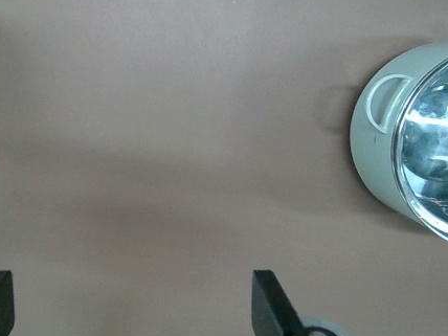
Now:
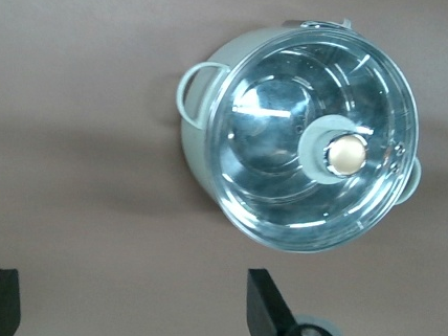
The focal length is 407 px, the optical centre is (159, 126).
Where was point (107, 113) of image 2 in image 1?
[279, 120]
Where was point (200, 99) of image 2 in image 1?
[383, 107]
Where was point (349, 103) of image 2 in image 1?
out of view
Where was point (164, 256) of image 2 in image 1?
[325, 253]
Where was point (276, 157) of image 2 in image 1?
[440, 162]
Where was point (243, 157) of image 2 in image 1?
[410, 161]
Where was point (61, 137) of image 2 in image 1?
[238, 141]
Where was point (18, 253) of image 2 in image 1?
[196, 242]
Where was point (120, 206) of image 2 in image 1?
[287, 204]
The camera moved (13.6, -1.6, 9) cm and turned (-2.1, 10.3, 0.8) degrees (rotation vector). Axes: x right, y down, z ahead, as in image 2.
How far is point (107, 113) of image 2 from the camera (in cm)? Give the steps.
Same point in image 1: (279, 120)
Lens distortion: small
Corrected for the turn = (279, 120) rotated by (2.1, -10.3, -0.8) degrees = (203, 104)
Shift in x = 203 - 107 = 96 px
Pixels from centre = 203 - 159 = 44 px
Depth = (focal length · move right - pixels from centre · move ahead) / shift = (407 · 13.6 - 44 · 9) / 96 = (5535.2 - 396) / 96 = 5139.2 / 96 = 53.5 cm
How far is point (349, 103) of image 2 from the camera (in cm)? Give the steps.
Same point in image 1: out of view, so can't triangulate
Depth by eye ≈ 51.8 cm
